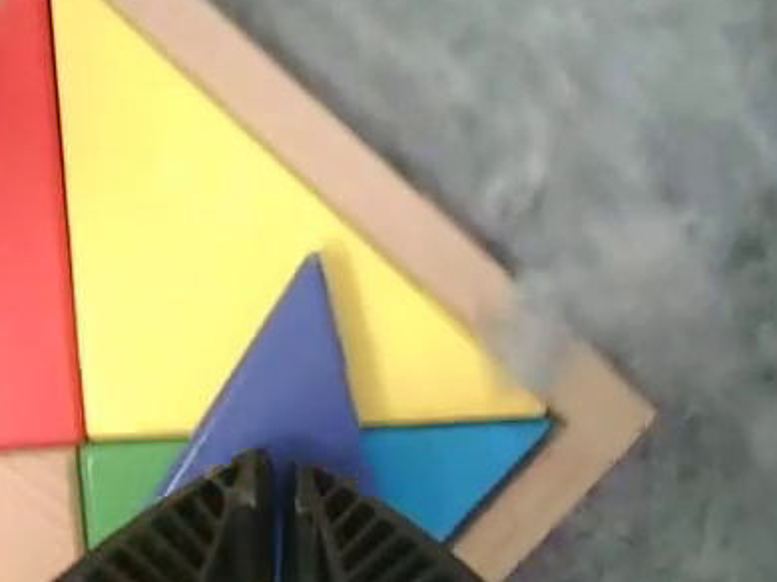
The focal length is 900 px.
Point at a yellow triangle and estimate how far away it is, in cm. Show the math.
Pixel: (192, 226)
Edges: (85, 420), (300, 184)
Apparent size = √((300 − 85)² + (420 − 184)²) = 319 px
Actual size ≈ 4.7 cm
Distance from the camera = focal length × actual size ÷ apparent size = 900 × 4.7 ÷ 319 = 13.3 cm
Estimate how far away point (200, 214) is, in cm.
13.3
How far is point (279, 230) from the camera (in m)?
0.13
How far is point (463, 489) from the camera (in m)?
0.14
